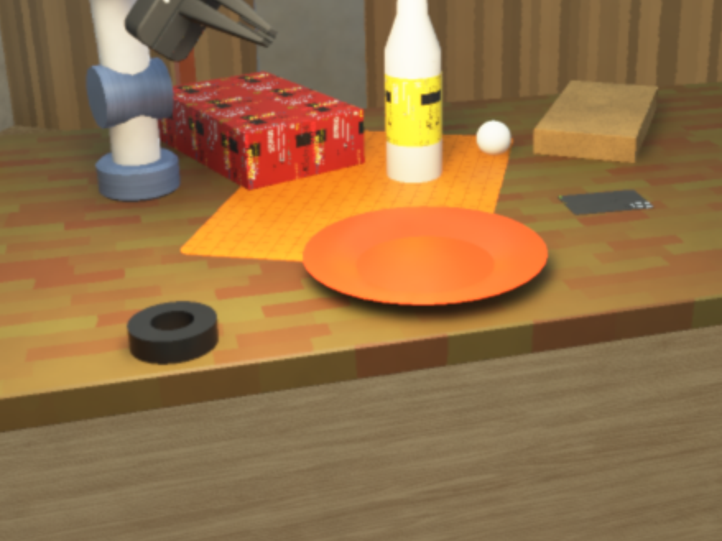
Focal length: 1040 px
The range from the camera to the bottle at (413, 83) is one hundred eight centimetres.
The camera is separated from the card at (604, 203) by one hundred five centimetres.
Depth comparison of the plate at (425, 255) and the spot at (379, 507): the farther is the spot at (379, 507).
